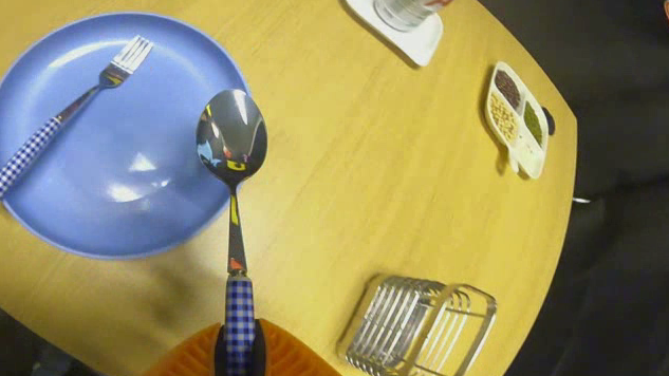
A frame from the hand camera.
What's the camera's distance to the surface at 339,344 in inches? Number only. 11.2
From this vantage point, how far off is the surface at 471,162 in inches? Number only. 15.9
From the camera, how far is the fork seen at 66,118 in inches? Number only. 7.5
